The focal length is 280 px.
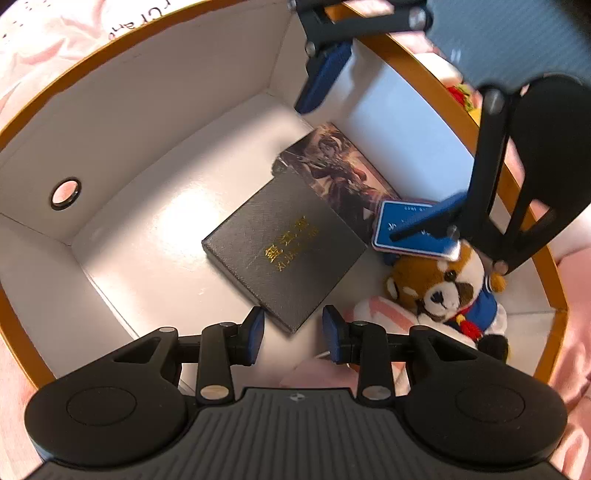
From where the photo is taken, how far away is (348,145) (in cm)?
19.9

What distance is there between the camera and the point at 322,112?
19.9 cm

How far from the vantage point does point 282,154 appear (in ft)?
0.58

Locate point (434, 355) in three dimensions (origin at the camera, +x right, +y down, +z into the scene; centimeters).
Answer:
(4.2, 3.3, 7.1)

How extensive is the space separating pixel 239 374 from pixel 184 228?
9.7 cm

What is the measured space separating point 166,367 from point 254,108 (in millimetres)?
182

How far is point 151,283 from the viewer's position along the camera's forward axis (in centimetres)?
15.1

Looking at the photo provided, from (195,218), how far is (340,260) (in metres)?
0.09

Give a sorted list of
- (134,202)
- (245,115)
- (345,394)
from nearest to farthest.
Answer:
(345,394)
(134,202)
(245,115)

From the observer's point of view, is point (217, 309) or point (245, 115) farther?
point (245, 115)

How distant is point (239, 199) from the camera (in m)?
0.17

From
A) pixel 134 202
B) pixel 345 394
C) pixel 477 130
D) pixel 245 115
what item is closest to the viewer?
pixel 345 394

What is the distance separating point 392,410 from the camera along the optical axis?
54 mm

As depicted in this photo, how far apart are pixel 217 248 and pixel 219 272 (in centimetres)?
2.0

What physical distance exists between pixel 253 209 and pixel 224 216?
0.02m

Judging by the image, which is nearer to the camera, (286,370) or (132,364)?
(132,364)

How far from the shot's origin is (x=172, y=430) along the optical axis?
45mm

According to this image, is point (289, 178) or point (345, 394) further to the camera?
point (289, 178)

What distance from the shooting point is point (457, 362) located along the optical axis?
0.07m

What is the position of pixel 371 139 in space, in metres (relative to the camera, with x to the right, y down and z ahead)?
(0.057, -0.080, 0.189)

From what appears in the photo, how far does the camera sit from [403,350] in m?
0.09

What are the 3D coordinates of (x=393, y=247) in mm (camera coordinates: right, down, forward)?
(63, 1, 169)

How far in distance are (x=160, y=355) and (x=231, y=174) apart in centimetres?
13.2
